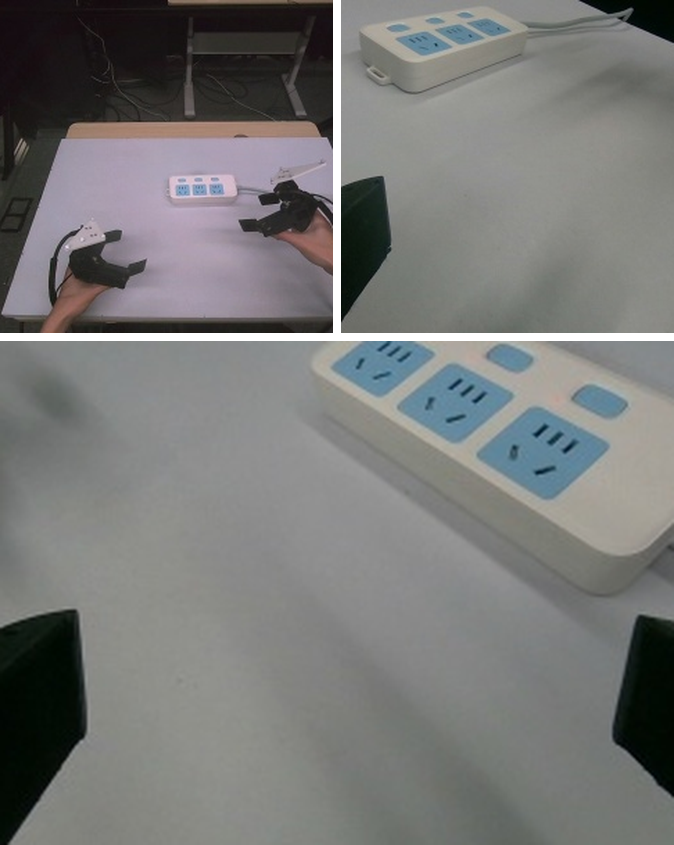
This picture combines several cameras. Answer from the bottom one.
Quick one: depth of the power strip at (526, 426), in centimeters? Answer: 21.3 centimeters
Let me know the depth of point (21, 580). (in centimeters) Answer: 26.3 centimeters
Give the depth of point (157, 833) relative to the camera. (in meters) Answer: 0.195 meters
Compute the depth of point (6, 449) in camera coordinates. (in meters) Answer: 0.313 meters
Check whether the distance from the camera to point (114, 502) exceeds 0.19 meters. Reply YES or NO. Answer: YES
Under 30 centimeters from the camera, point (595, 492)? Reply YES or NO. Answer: YES
